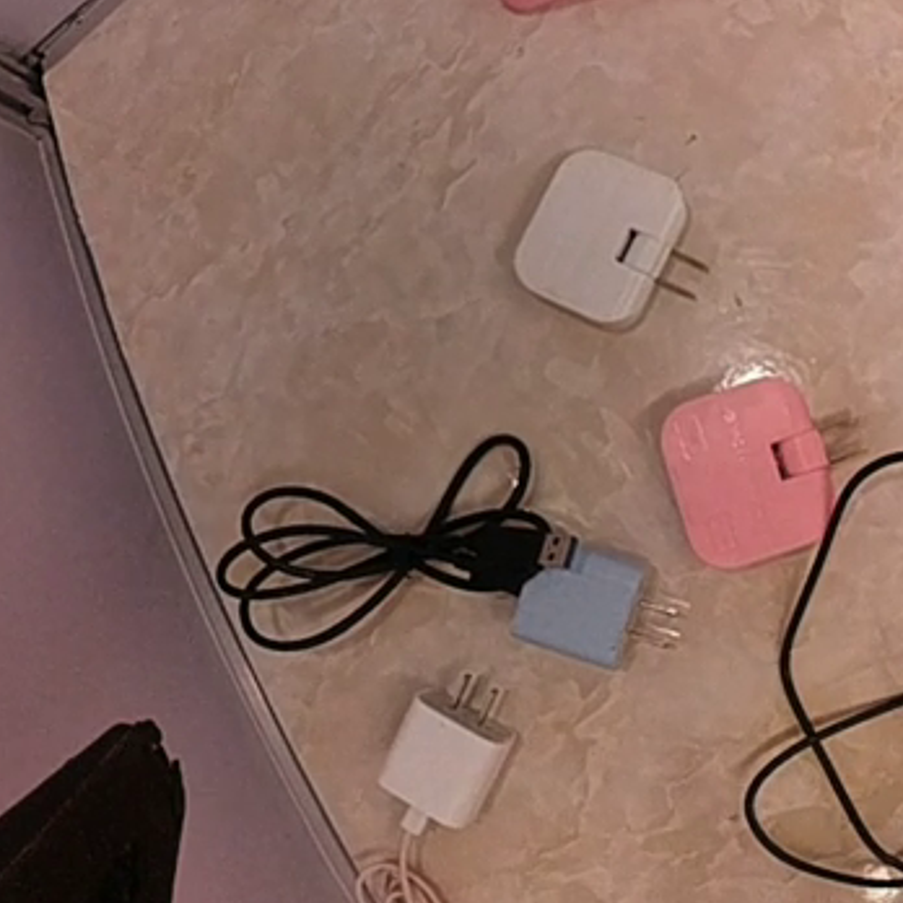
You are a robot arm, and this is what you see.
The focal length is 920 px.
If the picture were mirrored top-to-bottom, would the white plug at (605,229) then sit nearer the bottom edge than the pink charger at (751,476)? yes
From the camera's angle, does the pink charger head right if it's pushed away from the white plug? yes
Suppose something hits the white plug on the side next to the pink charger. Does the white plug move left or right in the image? left
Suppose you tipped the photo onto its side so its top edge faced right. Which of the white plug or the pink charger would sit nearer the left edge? the pink charger
